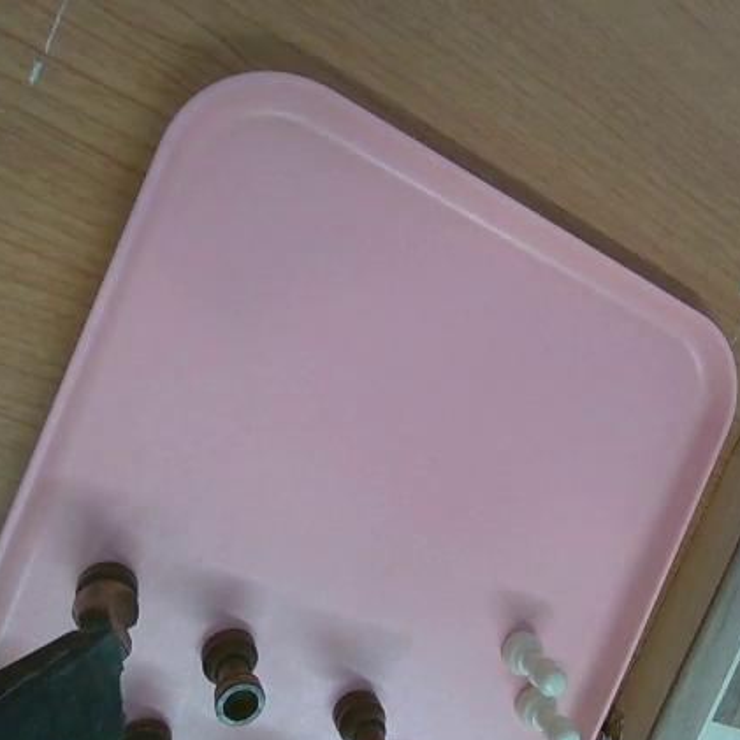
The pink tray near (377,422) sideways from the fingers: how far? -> left: 20 millimeters
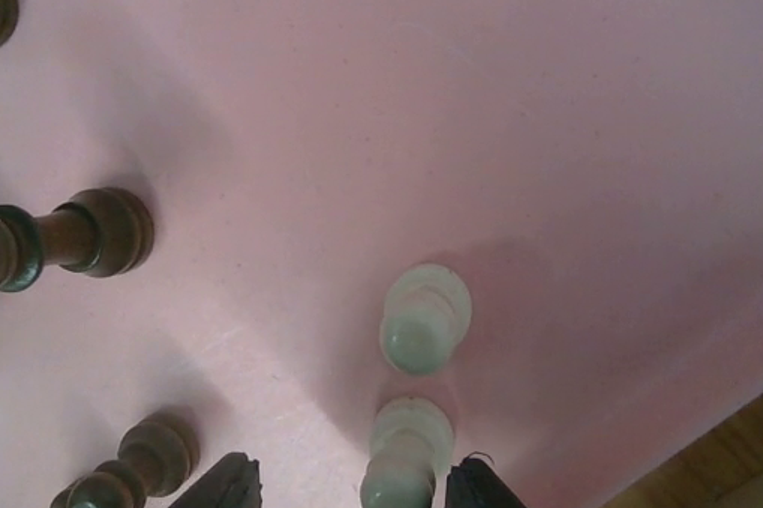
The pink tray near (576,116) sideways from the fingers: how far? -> right: 36 millimeters
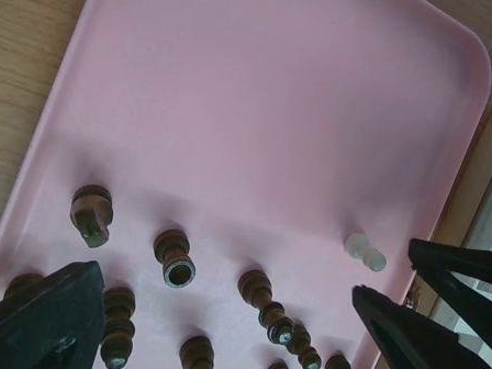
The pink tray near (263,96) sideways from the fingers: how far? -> left: 20 millimeters
